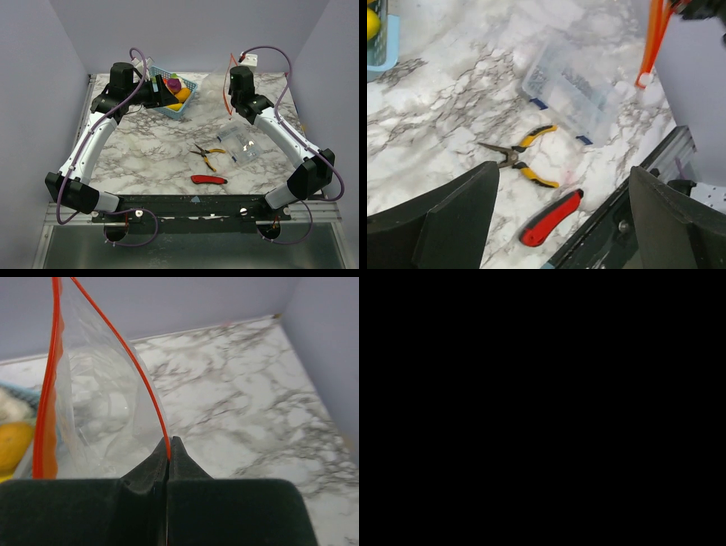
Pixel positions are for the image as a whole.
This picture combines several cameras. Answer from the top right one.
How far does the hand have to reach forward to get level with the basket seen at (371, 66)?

about 0.163 metres

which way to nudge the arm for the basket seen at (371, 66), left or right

left

